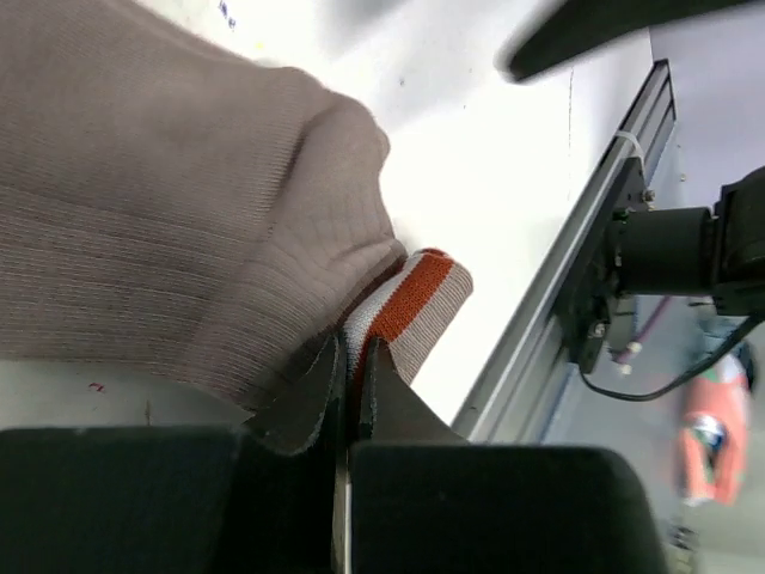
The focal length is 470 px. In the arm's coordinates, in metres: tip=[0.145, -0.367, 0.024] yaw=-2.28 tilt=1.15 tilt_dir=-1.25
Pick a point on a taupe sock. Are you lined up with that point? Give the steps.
Taupe sock: pixel (179, 215)
Spot straight below the gripper: (330, 342)
Error right in the image ≈ -0.055 m
Error up in the image ≈ 0.035 m
Image right, in the arm's axes = (cos(yaw), sin(yaw)) = (cos(-2.28), sin(-2.28)) = (-0.651, -0.759)
Image up, in the arm's axes = (-sin(yaw), cos(yaw)) = (0.759, -0.651)
Move = error right × image right + error up × image up = -0.055 × (-0.651, -0.759) + 0.035 × (0.759, -0.651) = (0.062, 0.019) m
Target = tip + move = (0.145, -0.367) + (0.062, 0.019) = (0.207, -0.348) m
Distance to move = √(0.062² + 0.019²) = 0.065 m
Lined up (within 0.02 m)? 0.065 ≥ 0.02, so no
